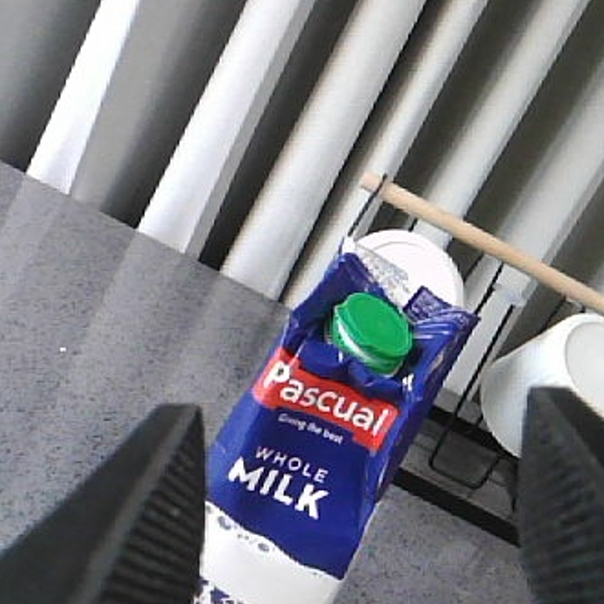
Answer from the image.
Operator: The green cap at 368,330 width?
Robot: I'd estimate 1.2 inches.
